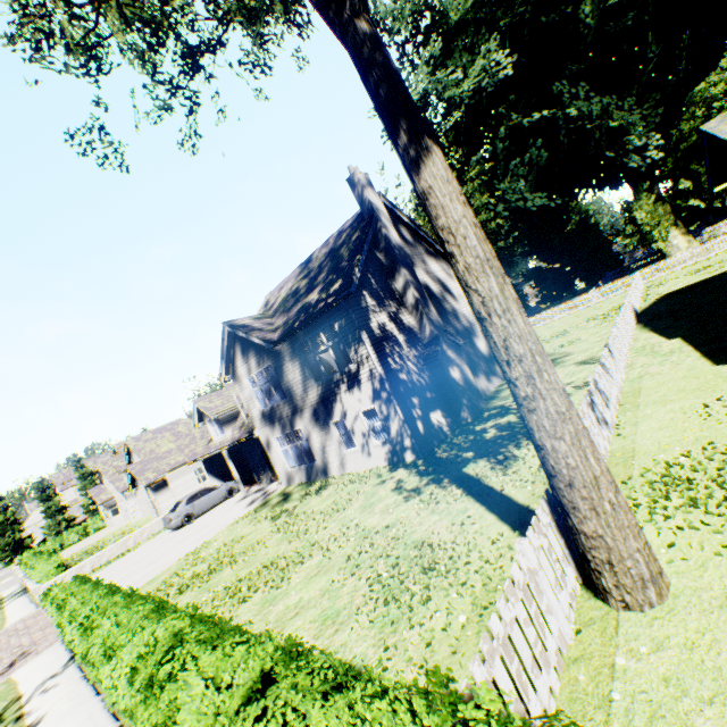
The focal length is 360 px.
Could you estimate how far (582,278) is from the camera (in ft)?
162

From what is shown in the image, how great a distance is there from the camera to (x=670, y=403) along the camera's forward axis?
8.85m

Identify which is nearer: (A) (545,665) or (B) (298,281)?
(A) (545,665)

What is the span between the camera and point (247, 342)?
18750 mm

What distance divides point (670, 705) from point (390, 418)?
439 inches

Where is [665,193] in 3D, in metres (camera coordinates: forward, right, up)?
(55.78, 46.28, 26.06)

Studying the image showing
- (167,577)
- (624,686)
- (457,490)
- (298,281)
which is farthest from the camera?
(298,281)

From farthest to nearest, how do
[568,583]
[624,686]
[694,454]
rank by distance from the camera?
[694,454], [568,583], [624,686]

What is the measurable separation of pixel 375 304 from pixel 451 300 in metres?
6.60

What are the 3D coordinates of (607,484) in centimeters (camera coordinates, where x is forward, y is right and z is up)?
(437, 293, -145)

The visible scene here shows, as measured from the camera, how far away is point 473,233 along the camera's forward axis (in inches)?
182

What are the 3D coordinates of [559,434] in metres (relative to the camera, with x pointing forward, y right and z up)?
(4.38, 2.36, -0.86)

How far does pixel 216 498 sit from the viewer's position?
24109mm

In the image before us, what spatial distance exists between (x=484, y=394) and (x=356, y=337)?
8.36 meters

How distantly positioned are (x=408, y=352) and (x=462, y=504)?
766cm

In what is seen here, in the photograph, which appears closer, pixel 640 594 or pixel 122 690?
pixel 640 594

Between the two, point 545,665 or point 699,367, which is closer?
point 545,665

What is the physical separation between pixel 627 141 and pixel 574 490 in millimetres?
34476

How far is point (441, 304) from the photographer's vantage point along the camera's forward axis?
18859 millimetres

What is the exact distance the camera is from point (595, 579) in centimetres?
460

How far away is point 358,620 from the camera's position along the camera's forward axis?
254 inches

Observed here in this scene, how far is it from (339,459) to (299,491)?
2889 mm

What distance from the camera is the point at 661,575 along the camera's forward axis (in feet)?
14.5
